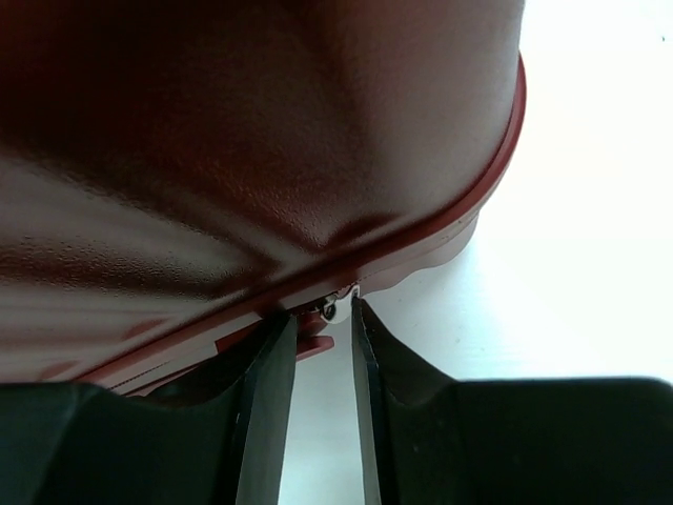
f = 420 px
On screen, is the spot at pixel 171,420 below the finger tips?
yes
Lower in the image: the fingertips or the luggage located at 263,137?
the fingertips
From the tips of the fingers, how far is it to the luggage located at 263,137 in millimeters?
91
